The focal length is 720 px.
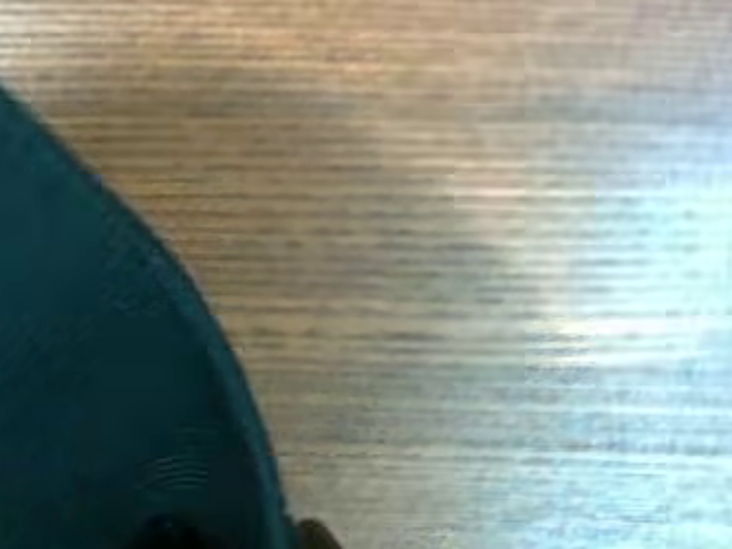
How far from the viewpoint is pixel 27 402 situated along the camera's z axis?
135mm

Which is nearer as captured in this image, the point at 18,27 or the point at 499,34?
the point at 18,27

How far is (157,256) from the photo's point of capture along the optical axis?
14.4cm

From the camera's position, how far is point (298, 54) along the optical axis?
148 millimetres

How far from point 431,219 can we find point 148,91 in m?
0.065

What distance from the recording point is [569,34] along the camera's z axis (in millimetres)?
159

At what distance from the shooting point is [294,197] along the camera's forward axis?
152mm

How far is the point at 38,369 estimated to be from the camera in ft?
0.443

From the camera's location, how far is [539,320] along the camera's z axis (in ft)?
0.545

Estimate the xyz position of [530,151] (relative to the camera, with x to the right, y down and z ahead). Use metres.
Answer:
(0.034, -0.026, 0.161)

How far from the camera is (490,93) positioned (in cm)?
15.7

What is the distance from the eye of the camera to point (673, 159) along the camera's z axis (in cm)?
16.7

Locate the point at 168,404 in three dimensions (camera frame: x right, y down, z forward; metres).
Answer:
(-0.041, 0.027, 0.143)

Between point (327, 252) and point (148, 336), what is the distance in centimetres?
4.2

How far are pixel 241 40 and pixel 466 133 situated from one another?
0.051 m

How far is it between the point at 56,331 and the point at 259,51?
0.232 feet

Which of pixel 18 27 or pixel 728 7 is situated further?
pixel 728 7

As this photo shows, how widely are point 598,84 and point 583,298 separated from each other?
0.150ft

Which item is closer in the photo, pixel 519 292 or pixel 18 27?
pixel 18 27

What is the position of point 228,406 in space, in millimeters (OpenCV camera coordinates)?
(-29, 28, 147)

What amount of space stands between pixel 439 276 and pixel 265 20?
2.57 inches
